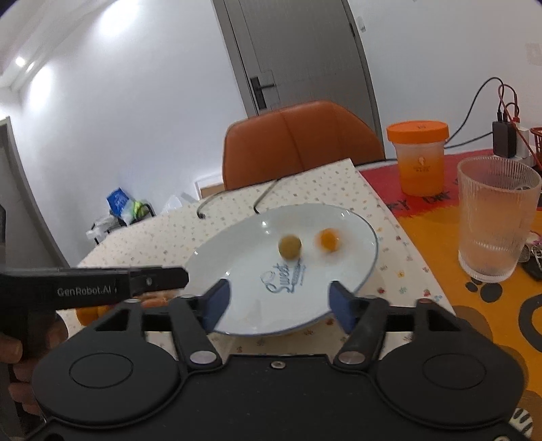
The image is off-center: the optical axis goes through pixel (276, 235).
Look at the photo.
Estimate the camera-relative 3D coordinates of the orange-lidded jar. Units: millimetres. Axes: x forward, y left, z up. [319, -206, 93]
